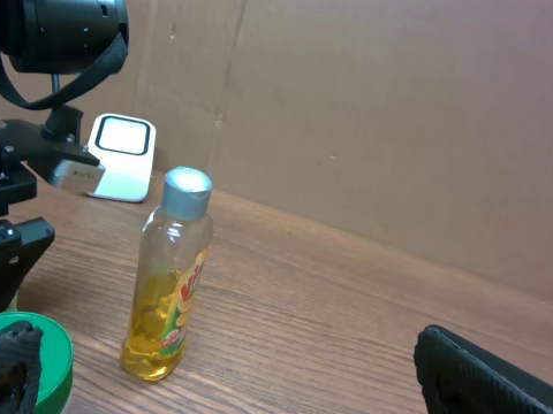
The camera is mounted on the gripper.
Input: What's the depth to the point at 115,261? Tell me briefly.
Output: 15.3 in.
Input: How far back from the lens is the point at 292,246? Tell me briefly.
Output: It's roughly 21.4 in from the lens.
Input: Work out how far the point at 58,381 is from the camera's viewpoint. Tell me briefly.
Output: It's 6.7 in away.
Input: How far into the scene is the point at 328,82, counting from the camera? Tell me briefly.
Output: I'd estimate 22.1 in.
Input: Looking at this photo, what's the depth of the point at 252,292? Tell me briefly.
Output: Close to 16.5 in.
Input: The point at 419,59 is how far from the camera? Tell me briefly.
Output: Maybe 21.2 in.
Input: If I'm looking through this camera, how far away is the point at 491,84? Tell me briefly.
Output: Around 21.3 in.
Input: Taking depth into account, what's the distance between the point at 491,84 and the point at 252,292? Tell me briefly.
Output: ~17.0 in
